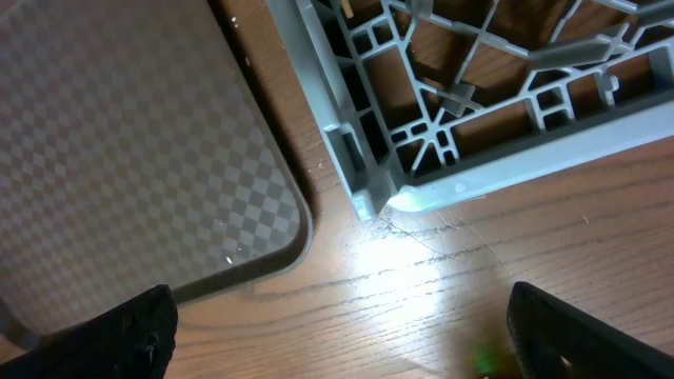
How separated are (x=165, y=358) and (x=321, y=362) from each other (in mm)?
253

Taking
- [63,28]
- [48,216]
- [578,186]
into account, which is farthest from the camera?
[48,216]

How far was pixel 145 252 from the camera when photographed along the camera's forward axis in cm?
31.9

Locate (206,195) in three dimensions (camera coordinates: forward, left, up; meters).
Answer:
(0.286, 0.107, -0.006)

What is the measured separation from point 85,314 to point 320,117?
377 mm

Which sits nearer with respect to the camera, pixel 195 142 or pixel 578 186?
pixel 578 186

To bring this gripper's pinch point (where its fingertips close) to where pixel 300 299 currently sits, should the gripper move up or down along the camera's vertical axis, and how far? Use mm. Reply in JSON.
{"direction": "down", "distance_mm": 62}

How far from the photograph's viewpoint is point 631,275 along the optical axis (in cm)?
23.3

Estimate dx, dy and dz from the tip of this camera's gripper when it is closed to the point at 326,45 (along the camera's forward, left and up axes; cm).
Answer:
(6.3, 0.3, 10.1)

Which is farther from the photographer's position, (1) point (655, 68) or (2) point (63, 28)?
(2) point (63, 28)

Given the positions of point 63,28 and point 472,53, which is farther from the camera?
point 63,28

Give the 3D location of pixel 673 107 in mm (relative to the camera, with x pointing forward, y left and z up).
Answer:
(175, -175, 41)

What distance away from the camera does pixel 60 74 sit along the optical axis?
11.19 inches

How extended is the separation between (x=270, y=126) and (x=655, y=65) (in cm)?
23.9

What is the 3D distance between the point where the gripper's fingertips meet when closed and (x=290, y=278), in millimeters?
207

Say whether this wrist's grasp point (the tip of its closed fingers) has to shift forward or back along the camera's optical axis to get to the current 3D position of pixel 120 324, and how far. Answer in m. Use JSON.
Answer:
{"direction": "back", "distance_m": 0.023}

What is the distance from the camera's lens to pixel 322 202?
26.7 centimetres

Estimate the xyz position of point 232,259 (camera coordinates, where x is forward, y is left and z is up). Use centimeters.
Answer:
(29.9, 8.9, -6.3)

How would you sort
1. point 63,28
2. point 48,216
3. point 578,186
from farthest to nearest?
point 48,216
point 63,28
point 578,186

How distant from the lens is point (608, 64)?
0.615 feet

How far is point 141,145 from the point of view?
28.7 centimetres

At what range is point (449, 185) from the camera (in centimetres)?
21.2

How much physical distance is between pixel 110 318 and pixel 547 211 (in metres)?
0.25

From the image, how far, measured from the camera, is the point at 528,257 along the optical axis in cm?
24.5

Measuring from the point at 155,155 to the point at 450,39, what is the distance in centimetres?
24.4

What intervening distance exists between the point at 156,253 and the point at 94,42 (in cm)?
18.4

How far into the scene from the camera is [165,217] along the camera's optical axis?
0.30m
